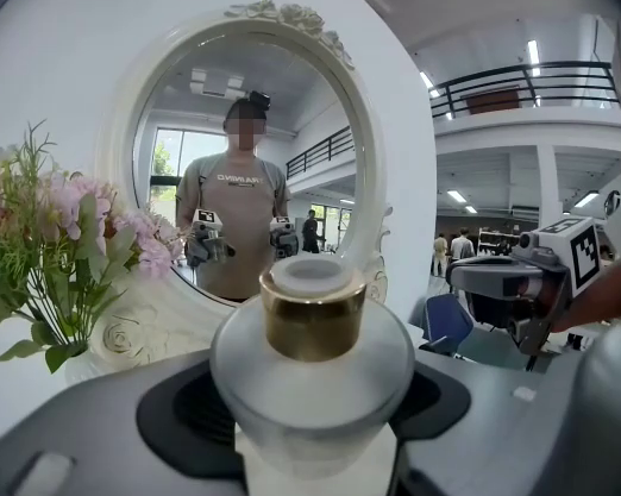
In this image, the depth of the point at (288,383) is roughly 6.3 cm.
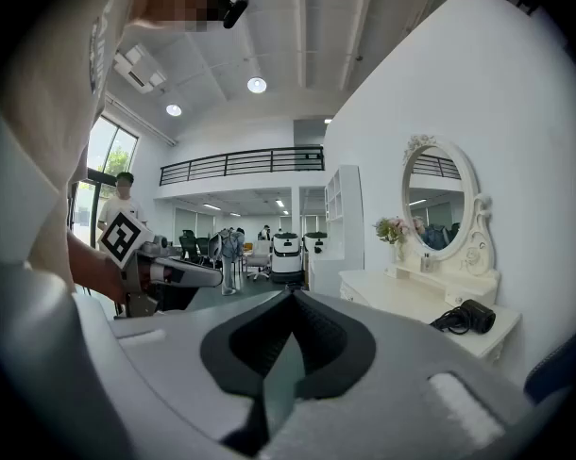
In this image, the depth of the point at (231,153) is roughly 385.8 cm.
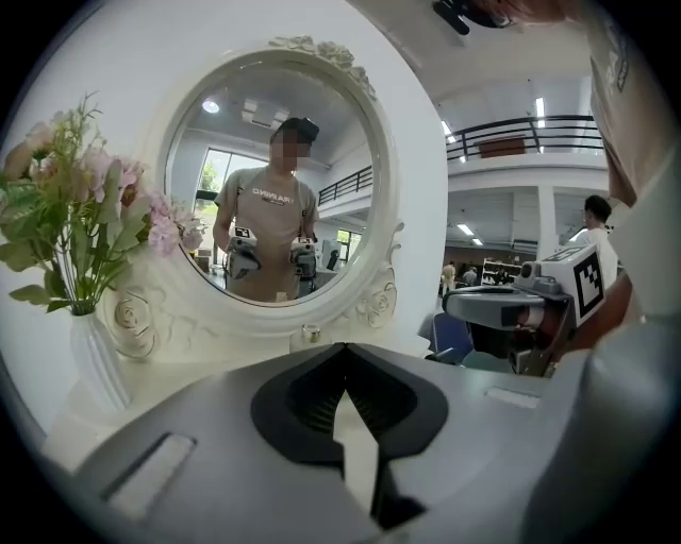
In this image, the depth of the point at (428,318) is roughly 84.6 cm.
